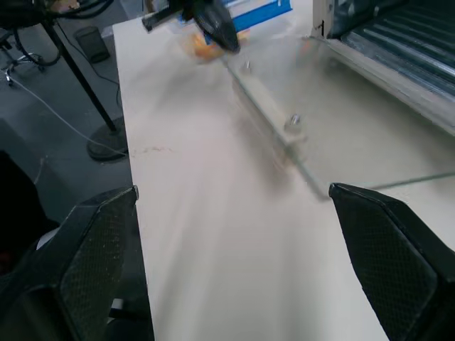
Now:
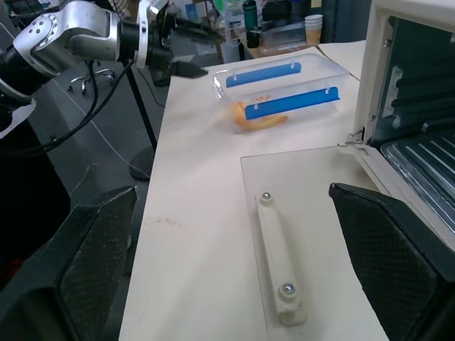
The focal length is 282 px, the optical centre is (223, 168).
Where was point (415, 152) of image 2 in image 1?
[373, 32]
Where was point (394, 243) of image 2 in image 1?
on the gripper
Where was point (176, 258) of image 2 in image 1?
[175, 174]
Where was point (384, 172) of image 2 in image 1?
[349, 54]
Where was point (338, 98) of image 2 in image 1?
[291, 9]
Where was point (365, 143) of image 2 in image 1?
[326, 37]
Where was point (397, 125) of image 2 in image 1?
[352, 12]
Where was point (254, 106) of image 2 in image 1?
hidden
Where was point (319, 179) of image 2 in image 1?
[291, 80]
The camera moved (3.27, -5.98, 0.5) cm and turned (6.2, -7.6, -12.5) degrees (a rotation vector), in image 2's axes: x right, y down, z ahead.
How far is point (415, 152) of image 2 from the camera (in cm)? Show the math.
Match in image 1: (373, 32)
Lens distortion: small
Corrected for the turn = (373, 32) rotated by (-6.2, 7.6, 12.5) degrees = (442, 98)
Parallax in y = 98 − 152 = -54 px
Pixels from centre = 98 − 168 = -70 px
Depth = (focal length × move down − pixels from centre × move ahead) / parallax = (282 × (-5.98) − (-70) × 0.5) / (-54) = (-1686.36 − (-35)) / (-54) = -1651.36 / (-54) = 30.6 cm
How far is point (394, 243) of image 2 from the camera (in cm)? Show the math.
Match in image 1: it moves with the camera, so can't triangulate
Depth ≈ 6.8 cm
